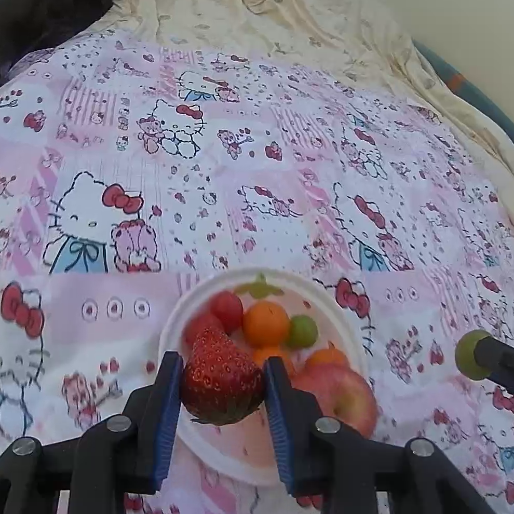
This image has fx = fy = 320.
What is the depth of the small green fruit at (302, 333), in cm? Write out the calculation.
Actual size: about 3.2 cm
Edge pixels: (302, 314), (302, 348)
Apparent size = 348 - 314 = 34 px
Depth = focal length * actual size / apparent size = 320 * 3.2 / 34 = 30.1 cm
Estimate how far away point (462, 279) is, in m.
0.386
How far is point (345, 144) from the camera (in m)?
0.478
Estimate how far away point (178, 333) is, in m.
0.259
